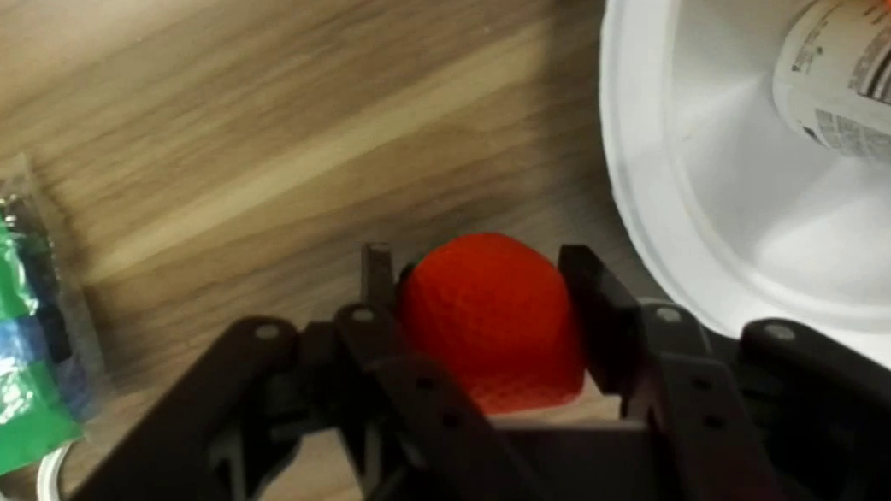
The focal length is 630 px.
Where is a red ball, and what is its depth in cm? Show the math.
Pixel: (487, 318)
Opposite edges: (429, 254), (577, 394)
Span in the image = √((577 − 429)² + (394 − 254)²) = 204 px
Real span ≈ 4.5 cm
Distance = focal length × real span / span in the image = 630 × 4.5 / 204 = 13.9 cm
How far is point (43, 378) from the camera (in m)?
0.17
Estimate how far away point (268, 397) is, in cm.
10.8
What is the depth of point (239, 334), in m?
0.12
